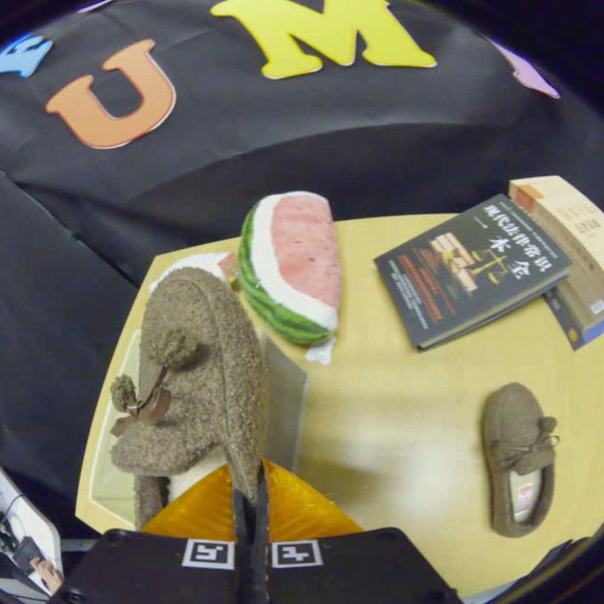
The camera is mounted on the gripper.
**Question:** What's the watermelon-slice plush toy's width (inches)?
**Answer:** 5.6 inches

